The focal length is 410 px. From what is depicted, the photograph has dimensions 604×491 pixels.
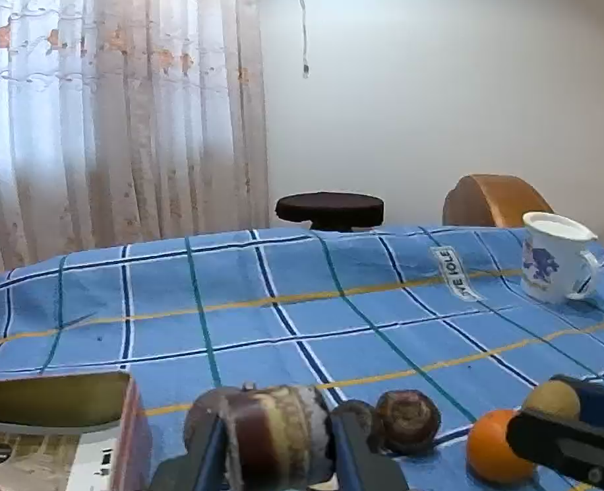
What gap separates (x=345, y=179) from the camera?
2.65 meters

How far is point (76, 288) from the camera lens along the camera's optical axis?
39.8cm

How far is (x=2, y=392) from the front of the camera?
8.01 inches

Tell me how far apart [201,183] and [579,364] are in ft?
6.14

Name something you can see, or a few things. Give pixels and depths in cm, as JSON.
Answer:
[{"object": "halved dark fruit", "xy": [274, 440], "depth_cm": 10.0}, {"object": "blue checked tablecloth", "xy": [225, 308], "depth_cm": 41.0}, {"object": "open tin box", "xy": [40, 394], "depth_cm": 21.1}]

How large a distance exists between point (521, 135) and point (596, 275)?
2327 millimetres

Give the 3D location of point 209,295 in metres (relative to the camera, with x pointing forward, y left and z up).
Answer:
(0.422, 0.099, -0.052)

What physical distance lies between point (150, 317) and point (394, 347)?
24.3 centimetres

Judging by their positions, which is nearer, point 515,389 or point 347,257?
point 515,389

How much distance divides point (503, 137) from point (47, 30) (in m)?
2.49

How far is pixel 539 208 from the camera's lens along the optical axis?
52.15 inches

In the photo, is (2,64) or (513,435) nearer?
(513,435)

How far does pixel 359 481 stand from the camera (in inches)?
3.09

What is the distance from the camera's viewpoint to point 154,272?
1.399 ft

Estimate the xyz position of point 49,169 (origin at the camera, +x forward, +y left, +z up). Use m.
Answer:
(1.071, 0.771, 0.272)

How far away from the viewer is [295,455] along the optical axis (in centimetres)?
10.0

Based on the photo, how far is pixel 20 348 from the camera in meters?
0.33

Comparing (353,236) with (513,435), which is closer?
(513,435)
